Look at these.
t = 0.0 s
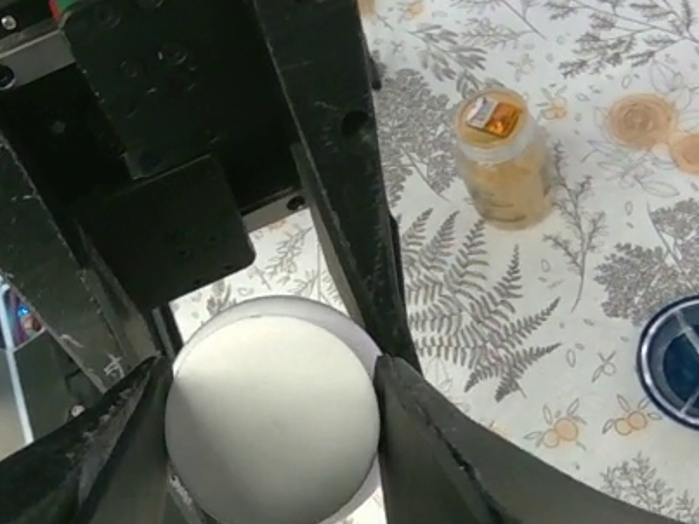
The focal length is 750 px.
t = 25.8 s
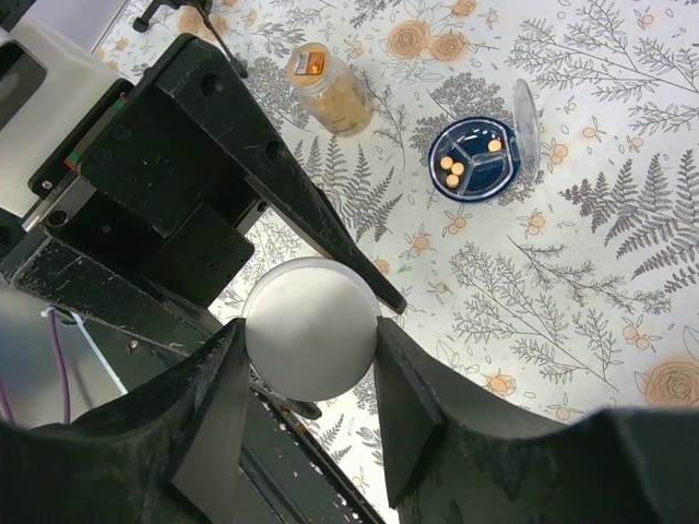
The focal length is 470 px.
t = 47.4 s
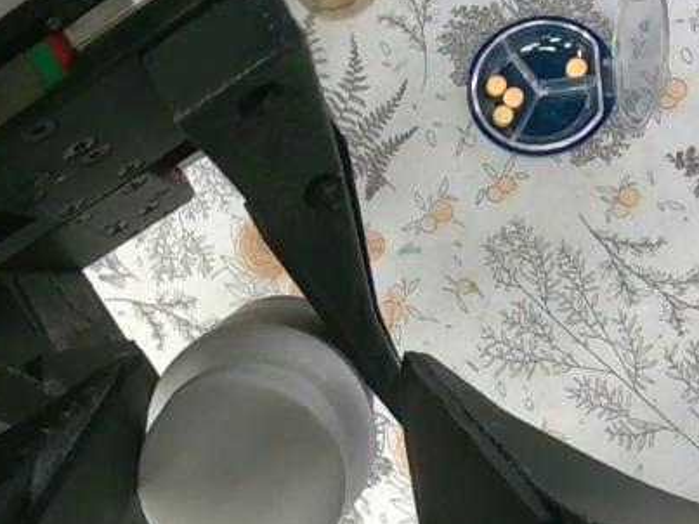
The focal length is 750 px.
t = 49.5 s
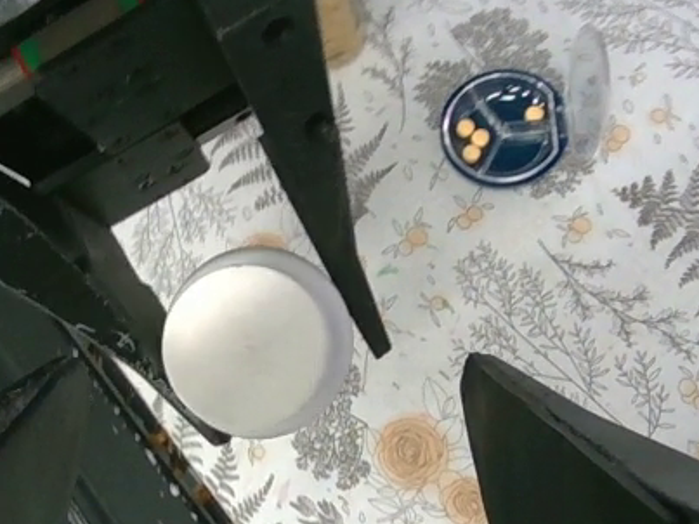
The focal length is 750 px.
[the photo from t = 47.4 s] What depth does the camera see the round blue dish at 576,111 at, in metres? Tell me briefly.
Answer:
Close to 0.384 metres.
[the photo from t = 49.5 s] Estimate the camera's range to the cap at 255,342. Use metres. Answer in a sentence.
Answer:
The depth is 0.171 metres.
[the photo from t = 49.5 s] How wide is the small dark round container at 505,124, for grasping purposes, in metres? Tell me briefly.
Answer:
About 0.072 metres, judging by the image.
